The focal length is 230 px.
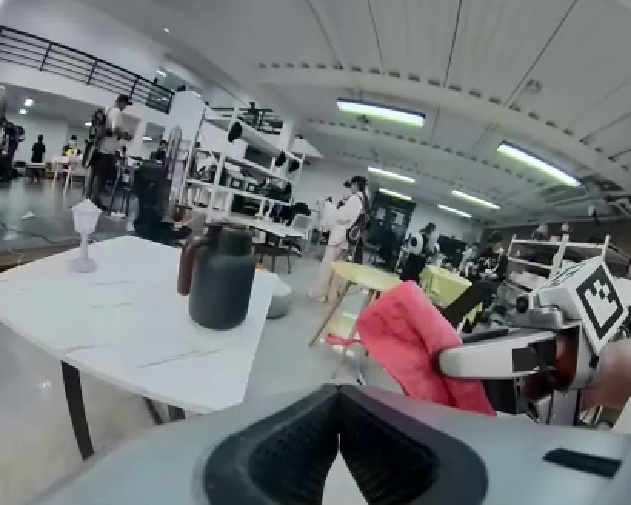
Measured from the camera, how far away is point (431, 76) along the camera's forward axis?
210.9cm

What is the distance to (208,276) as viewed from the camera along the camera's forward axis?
1.431 feet

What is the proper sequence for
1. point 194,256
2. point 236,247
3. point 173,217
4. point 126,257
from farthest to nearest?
1. point 173,217
2. point 126,257
3. point 236,247
4. point 194,256

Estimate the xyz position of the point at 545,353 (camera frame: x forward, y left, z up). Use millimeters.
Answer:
(130, -192, -82)

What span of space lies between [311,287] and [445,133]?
3.268 metres

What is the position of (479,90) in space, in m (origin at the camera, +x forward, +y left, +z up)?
(1.939, -1.758, 1.854)

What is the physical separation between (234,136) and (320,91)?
1683 millimetres

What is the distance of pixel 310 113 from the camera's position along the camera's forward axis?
4.325 m

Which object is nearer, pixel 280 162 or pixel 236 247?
pixel 236 247

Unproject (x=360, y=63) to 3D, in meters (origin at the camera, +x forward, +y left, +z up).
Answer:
(2.373, -0.499, 2.297)

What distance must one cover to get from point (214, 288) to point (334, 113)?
176.93 inches

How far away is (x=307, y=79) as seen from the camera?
2867 mm

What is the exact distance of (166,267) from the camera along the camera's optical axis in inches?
28.13

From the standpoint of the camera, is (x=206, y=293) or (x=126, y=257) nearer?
(x=206, y=293)

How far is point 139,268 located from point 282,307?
1.561 m

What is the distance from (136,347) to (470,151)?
4.775 meters

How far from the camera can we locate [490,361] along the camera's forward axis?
0.481 ft

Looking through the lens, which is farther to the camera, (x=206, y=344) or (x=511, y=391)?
(x=206, y=344)

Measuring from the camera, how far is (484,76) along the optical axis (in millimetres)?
1706

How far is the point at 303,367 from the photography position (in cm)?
155.1

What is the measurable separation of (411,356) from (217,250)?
15.55 inches

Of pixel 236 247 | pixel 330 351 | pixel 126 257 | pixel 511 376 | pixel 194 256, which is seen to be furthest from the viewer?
pixel 330 351

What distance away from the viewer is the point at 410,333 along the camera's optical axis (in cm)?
19.2
